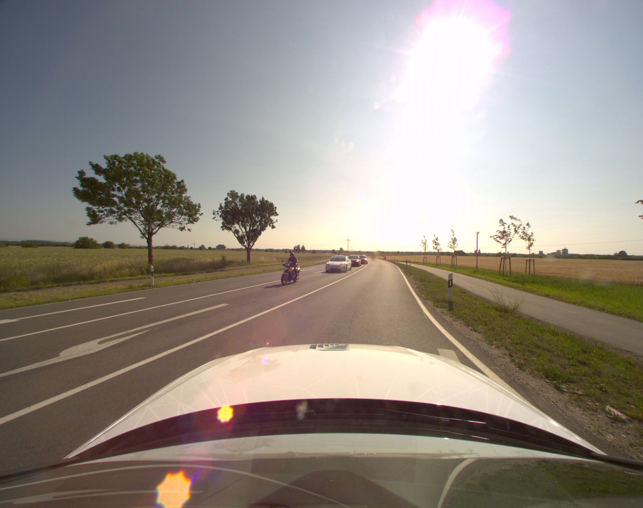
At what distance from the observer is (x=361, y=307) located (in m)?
7.03

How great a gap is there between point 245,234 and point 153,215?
12864 mm

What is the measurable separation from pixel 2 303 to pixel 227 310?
792 cm

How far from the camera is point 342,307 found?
6960 millimetres

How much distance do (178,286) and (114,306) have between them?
16.2ft

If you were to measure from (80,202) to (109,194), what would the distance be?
5.64 ft

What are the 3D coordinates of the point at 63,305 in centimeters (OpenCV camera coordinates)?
(-788, 158, 723)

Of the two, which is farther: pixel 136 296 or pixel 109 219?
pixel 109 219

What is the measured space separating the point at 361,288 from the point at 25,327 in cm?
989

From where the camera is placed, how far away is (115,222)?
20.6 m

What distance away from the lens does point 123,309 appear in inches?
257

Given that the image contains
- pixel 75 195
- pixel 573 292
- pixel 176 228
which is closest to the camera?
pixel 573 292

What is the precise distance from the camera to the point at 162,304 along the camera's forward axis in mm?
7382

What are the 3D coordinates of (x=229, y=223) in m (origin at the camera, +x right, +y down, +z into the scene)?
(-11.79, -3.47, 29.30)

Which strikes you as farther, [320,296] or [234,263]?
[234,263]

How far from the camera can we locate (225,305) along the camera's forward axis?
23.1ft

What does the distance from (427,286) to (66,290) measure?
55.4ft

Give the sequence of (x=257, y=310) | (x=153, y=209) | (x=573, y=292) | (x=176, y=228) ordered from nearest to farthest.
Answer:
1. (x=257, y=310)
2. (x=573, y=292)
3. (x=153, y=209)
4. (x=176, y=228)

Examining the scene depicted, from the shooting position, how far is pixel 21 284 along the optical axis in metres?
13.0

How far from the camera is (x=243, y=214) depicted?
2818cm

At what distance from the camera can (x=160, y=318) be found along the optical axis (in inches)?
224

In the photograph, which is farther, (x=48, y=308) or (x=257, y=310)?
(x=48, y=308)

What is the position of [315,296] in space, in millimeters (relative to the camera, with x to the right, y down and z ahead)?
(-380, 1563, 8636)
